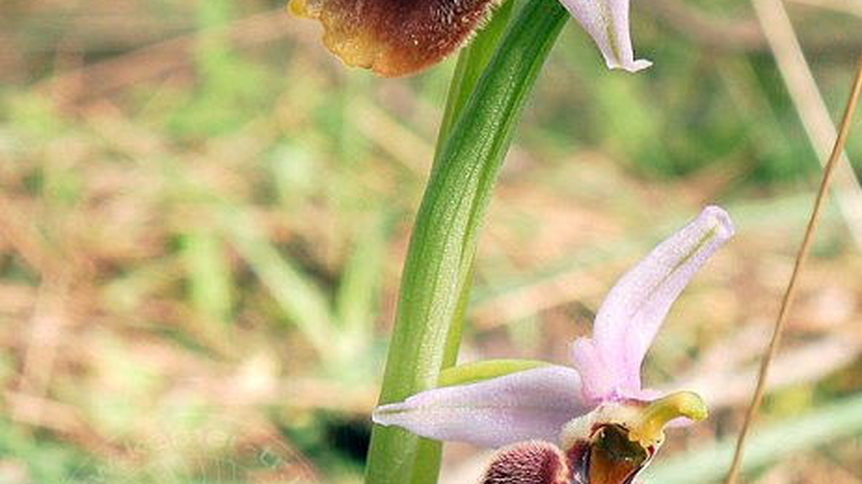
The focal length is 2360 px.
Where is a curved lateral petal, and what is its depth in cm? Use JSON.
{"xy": [492, 408], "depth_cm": 14.0}
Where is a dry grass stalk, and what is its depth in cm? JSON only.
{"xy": [784, 311], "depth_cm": 15.1}
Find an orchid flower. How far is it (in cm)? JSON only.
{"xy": [559, 464], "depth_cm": 14.0}
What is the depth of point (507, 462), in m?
0.139
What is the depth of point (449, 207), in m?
0.141
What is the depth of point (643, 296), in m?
0.143
